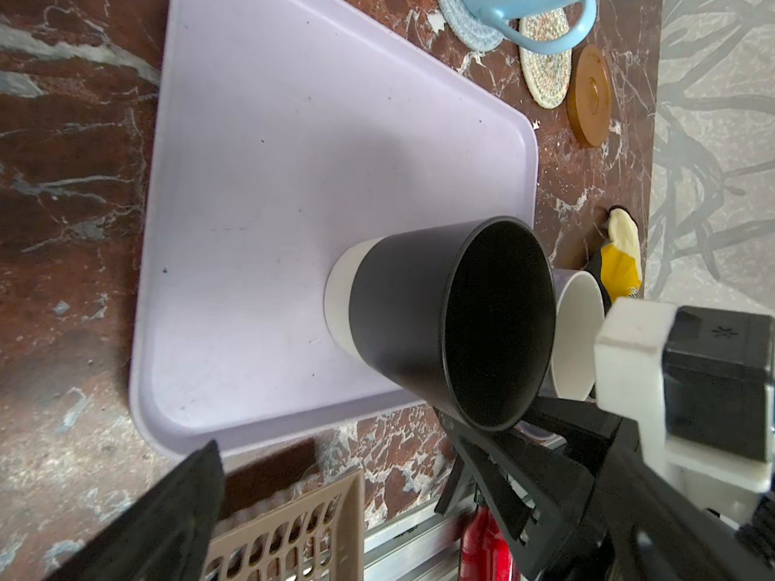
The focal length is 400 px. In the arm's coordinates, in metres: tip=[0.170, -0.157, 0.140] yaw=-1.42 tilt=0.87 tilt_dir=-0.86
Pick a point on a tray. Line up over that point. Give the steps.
Tray: at (275, 136)
Going straight down, the gripper lands at: (205, 351)
Offset right in the picture ~ 0.036 m
Offset up in the picture ~ 0.098 m
Picture right, in the arm's axes = (cos(yaw), sin(yaw)) = (cos(-1.42), sin(-1.42)) = (0.150, -0.989)
Picture up, in the arm's axes = (-sin(yaw), cos(yaw)) = (0.989, 0.150)
Move = offset right * picture right + offset up * picture up = 0.036 * (0.150, -0.989) + 0.098 * (0.989, 0.150) = (0.102, -0.021) m
Goal = tip + move = (0.170, -0.157) + (0.102, -0.021) = (0.272, -0.178) m
Distance to move = sqrt(0.102**2 + (-0.021)**2) = 0.104 m
Lined up before the move (within 0.02 m)? 0.104 >= 0.02, so no
